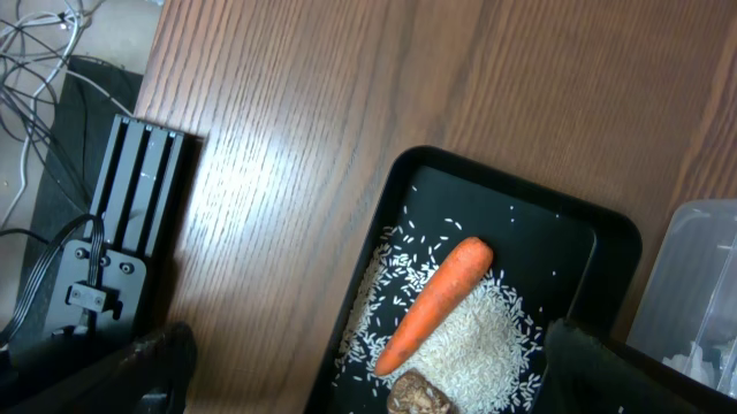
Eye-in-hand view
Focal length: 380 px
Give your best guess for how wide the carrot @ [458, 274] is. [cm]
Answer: ~2.6 cm.
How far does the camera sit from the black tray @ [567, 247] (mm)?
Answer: ~299 mm.
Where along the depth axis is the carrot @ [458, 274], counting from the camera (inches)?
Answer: ~10.9 in.
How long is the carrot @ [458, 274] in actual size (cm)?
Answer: ~13.5 cm.
